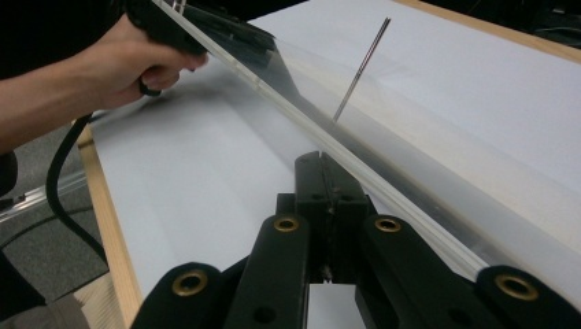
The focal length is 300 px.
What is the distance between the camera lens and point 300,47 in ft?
1.401

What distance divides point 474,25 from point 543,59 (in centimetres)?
13.3

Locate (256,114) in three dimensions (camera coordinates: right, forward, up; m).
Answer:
(-0.037, 0.330, 0.055)

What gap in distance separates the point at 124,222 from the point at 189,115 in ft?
0.462

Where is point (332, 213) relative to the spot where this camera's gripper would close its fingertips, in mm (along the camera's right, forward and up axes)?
(2, -33, -6)

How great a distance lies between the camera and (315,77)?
368mm

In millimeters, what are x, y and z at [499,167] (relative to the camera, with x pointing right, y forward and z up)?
(178, 252, -3)

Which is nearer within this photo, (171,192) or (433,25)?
(171,192)

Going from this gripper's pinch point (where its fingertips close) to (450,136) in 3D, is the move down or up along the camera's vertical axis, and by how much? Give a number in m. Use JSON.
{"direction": "up", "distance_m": 0.033}

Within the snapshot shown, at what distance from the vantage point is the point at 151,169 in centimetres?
28.8

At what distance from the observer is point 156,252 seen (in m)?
0.227

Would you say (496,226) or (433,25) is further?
(433,25)

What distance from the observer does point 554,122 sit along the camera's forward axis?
0.283m

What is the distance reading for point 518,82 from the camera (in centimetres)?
32.9

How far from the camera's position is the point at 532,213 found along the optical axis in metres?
0.221

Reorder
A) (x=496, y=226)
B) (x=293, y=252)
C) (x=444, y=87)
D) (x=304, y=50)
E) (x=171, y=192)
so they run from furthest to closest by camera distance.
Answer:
(x=304, y=50) > (x=444, y=87) > (x=171, y=192) > (x=496, y=226) > (x=293, y=252)

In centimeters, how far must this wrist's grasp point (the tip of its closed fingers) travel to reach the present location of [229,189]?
16.3

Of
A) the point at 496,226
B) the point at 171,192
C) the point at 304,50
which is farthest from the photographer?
the point at 304,50

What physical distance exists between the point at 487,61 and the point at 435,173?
0.210 metres

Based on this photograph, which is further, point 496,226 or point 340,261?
point 496,226

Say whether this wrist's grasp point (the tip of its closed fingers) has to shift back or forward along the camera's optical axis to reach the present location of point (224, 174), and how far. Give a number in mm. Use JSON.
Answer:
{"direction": "forward", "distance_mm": 162}

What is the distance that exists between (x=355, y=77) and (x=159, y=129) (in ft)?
0.773

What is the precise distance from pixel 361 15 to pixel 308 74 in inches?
7.64

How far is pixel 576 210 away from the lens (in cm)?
21.9

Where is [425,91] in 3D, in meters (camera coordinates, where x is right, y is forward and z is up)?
(0.152, 0.333, 0.082)

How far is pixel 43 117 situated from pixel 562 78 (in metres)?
0.537

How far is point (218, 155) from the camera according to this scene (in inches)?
11.52
